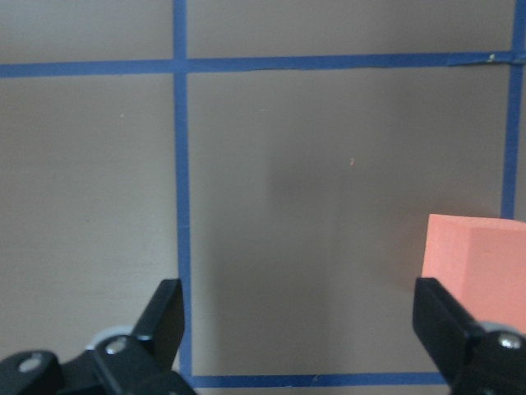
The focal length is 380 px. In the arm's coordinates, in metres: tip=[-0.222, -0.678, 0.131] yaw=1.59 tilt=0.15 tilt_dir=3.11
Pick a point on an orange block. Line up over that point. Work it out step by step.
Orange block: pixel (475, 255)
Spot straight below the gripper: (287, 238)
Gap right in the image: about 0.109 m
Gap up in the image: about -0.002 m
Image right, in the arm's axes = (cos(yaw), sin(yaw)) = (cos(1.59), sin(1.59)) = (-0.019, 1.000)
Image up, in the arm's axes = (-sin(yaw), cos(yaw)) = (-1.000, -0.019)
Move = gap right * image right + gap up * image up = 0.109 * (-0.019, 1.000) + (-0.002) * (-1.000, -0.019) = (0.000, 0.109) m
New position = tip + move = (-0.222, -0.678) + (0.000, 0.109) = (-0.222, -0.569) m
Length of the move = sqrt(0.000^2 + 0.109^2) = 0.109 m
Lined up before moving (within 0.02 m)? 0.109 >= 0.02, so no
